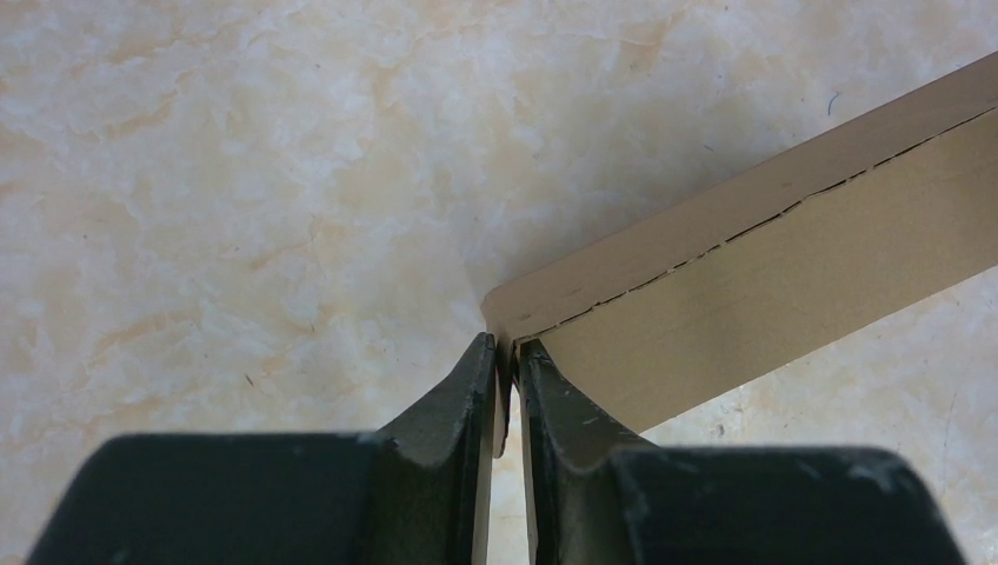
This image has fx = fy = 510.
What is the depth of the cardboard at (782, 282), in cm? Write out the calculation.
True size ≈ 7.1 cm
Endpoints: (733, 179), (814, 349)
Size in the image = √((814 − 733)² + (349 − 179)²) = 188 px
Distance = focal length × true size ÷ size in the image = 510 × 7.1 ÷ 188 = 19.3 cm
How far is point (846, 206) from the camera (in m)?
0.18
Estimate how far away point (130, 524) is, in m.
0.03
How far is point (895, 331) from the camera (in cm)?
37.4
